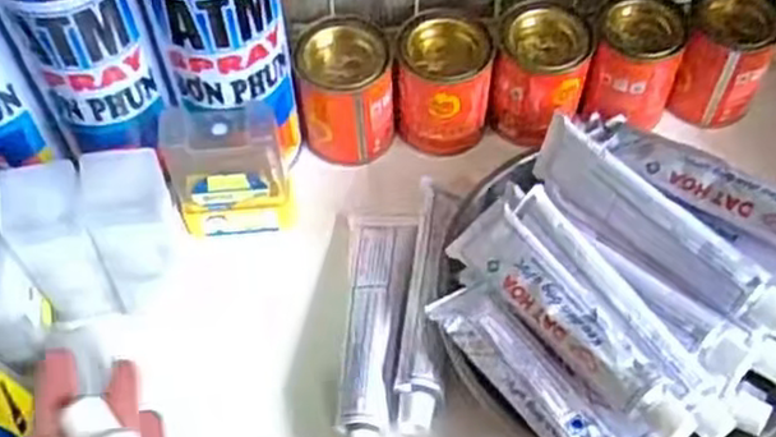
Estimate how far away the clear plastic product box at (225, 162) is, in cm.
47.7
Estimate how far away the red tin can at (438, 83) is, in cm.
51.5
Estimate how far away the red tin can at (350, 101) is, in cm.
51.2
